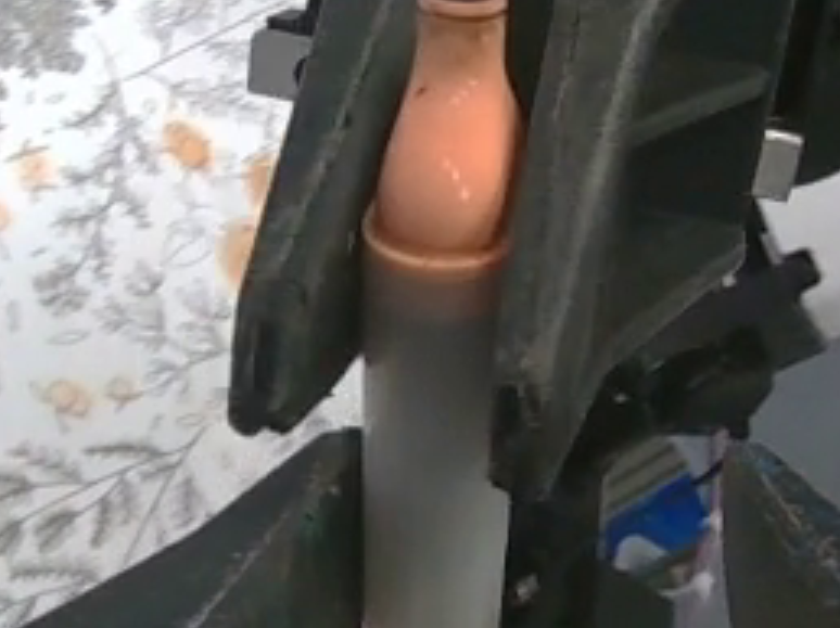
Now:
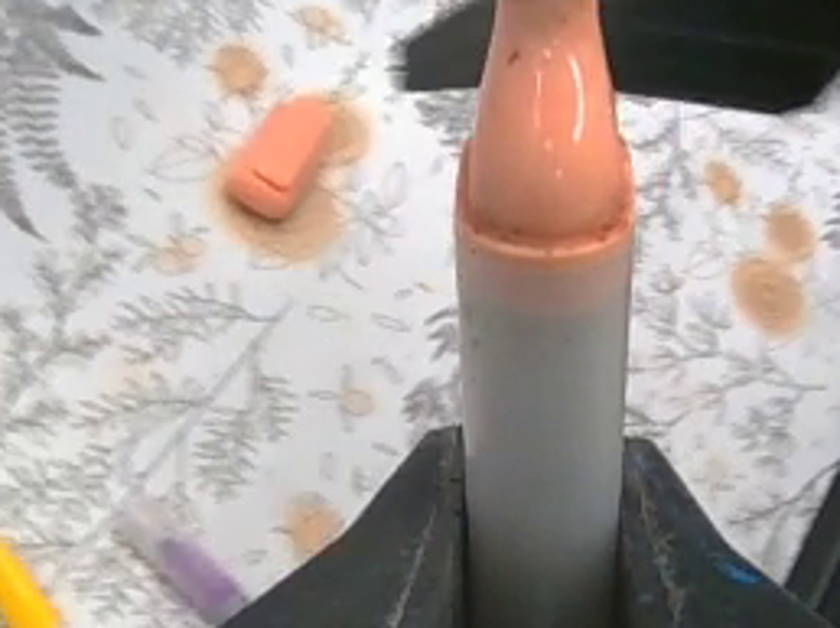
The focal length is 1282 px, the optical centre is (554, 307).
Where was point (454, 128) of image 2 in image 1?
out of view
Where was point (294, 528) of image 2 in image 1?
out of view
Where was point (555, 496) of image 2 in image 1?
moved
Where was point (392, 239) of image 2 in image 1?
out of view
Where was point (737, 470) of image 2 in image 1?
hidden
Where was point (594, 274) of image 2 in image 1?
moved
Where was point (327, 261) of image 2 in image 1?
out of view
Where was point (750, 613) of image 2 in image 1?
on the gripper
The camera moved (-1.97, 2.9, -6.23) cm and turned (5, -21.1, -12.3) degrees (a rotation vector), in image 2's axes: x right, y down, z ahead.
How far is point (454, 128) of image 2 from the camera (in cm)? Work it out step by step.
Match in image 1: out of view, so can't triangulate
Depth by eye ≈ 50.6 cm
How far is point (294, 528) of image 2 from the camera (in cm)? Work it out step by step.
Match in image 1: out of view, so can't triangulate
Depth by eye ≈ 39.8 cm
